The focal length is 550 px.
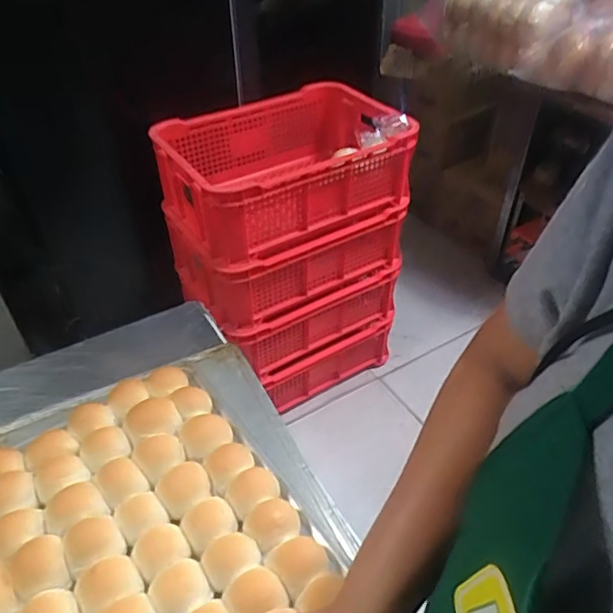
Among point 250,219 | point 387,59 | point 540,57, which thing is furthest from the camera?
point 387,59

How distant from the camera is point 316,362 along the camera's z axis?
1395 mm

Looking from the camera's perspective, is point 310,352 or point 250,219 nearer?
point 250,219

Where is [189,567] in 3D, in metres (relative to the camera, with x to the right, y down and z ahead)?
(-0.099, 0.222, 0.465)

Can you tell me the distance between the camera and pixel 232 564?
1.548 feet

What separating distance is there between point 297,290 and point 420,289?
0.905 m

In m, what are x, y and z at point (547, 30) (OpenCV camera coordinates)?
(0.524, -0.601, 1.188)

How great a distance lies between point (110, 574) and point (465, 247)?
5.949 feet

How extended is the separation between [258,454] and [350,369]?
0.953m

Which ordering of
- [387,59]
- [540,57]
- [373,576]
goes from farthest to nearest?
[387,59]
[540,57]
[373,576]

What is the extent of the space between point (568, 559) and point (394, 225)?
3.569 feet

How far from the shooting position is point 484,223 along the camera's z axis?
205.0 cm

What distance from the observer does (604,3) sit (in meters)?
1.142

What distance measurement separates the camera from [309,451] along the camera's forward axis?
1407 millimetres

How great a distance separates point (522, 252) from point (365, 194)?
65.6cm

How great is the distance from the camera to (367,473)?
53.49 inches

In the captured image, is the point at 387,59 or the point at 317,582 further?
the point at 387,59

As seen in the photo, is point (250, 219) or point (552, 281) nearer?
point (552, 281)

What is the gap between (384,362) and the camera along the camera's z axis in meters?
1.555

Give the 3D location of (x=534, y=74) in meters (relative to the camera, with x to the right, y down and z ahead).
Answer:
(0.504, -0.512, 1.205)

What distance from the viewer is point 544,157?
1.534 metres

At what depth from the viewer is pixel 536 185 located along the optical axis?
1.566 m

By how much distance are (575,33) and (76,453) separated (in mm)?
1256
